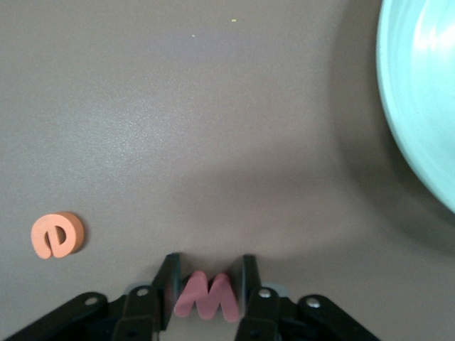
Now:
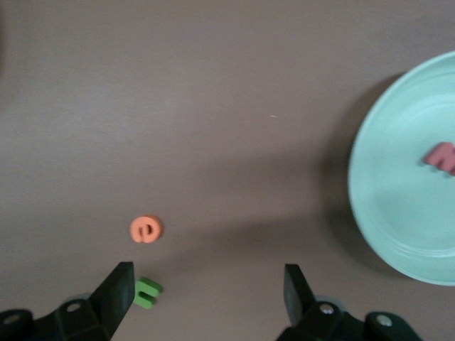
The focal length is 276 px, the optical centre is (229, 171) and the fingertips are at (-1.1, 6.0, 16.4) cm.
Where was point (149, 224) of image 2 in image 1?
[61, 227]
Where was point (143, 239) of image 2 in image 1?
[52, 252]
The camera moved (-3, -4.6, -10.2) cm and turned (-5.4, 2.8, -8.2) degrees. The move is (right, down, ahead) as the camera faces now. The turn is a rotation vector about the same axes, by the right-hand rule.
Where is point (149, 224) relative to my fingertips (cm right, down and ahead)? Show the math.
In image 1: (61, 227)
Lens distortion: small
Corrected for the turn = (61, 227) rotated by (5.4, -2.8, 8.2) degrees = (39, 176)
Disparity in x = 39 - 149 = -110 px
Pixels from centre = 39 - 229 = -190 px
Depth = (focal length * move right - pixels from centre * move ahead) / disparity = (276 * (-3) - (-190) * (-10.2)) / (-110) = (-828 - 1938) / (-110) = -2766 / (-110) = 25.1 cm
Right of the camera = (x - centre x) * depth / focal length = (149 - 229) * 25.1 / 276 = -7.3 cm
Down from the camera = (y - centre y) * depth / focal length = (224 - 171) * 25.1 / 276 = 4.8 cm
From the fingertips = (right, down, depth) - fingertips = (-7.3, 4.8, 25.1) - (-1.1, 6.0, 16.4) = (-6.2, -1.2, 8.7) cm
Between the fingers? no
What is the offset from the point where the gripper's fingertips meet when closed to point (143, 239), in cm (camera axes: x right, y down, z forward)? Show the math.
In image 1: (52, 252)
Lens distortion: small
Corrected for the turn = (52, 252) rotated by (5.4, -2.8, 8.2) degrees = (28, 200)
Disparity in x = 28 - 143 = -115 px
Pixels from centre = 28 - 229 = -201 px
Depth = (focal length * move right - pixels from centre * move ahead) / disparity = (276 * (-3) - (-201) * (-10.2)) / (-115) = (-828 - 2050.2) / (-115) = -2878.2 / (-115) = 25.0 cm
Right of the camera = (x - centre x) * depth / focal length = (143 - 229) * 25.0 / 276 = -7.8 cm
Down from the camera = (y - centre y) * depth / focal length = (239 - 171) * 25.0 / 276 = 6.2 cm
From the fingertips = (right, down, depth) - fingertips = (-7.8, 6.2, 25.0) - (-1.1, 6.0, 16.4) = (-6.7, 0.2, 8.6) cm
Between the fingers? no
